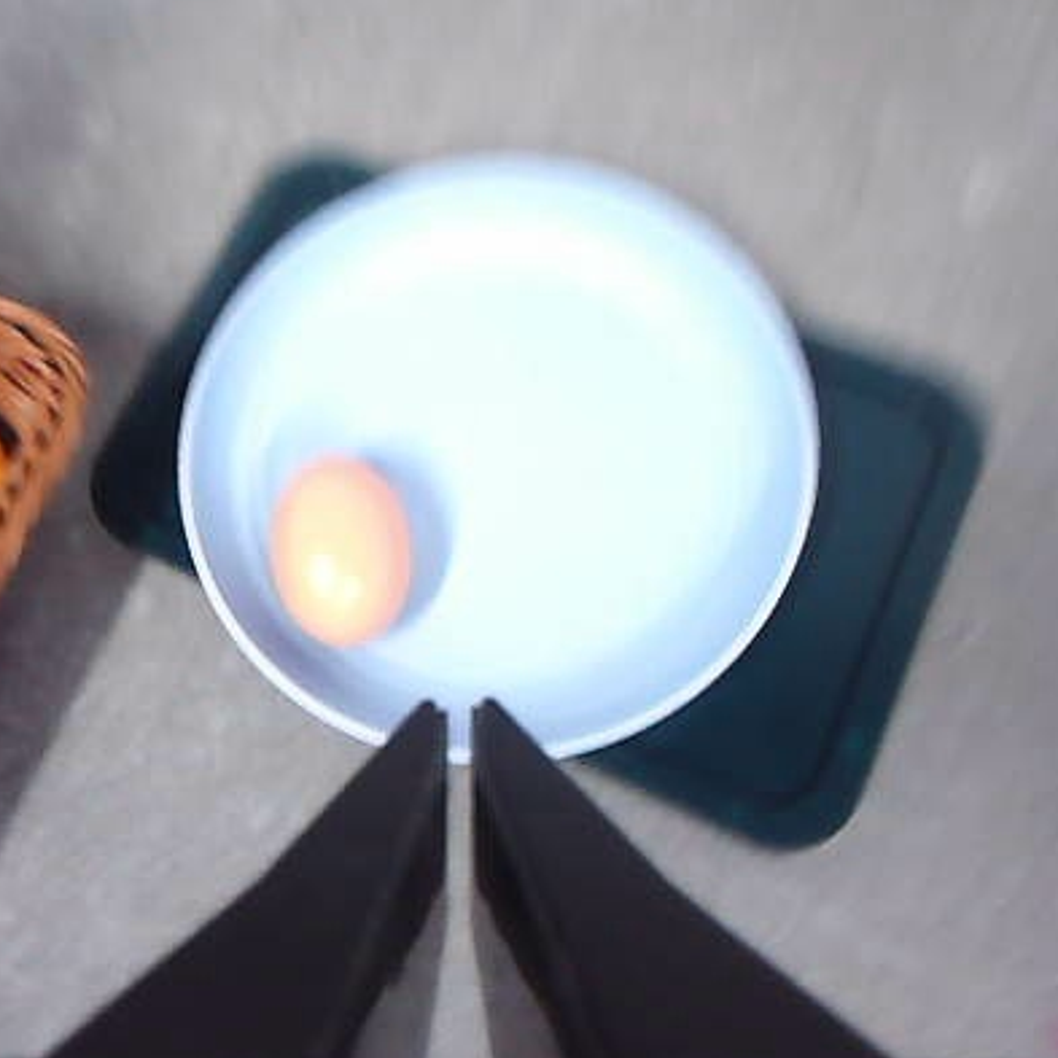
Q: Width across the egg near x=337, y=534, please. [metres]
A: I'd estimate 0.042 metres.
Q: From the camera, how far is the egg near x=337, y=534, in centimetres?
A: Around 36.0 centimetres.
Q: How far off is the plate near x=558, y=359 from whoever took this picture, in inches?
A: The depth is 16.3 inches.
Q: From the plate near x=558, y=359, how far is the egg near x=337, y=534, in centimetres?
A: My estimate is 10.4 centimetres.
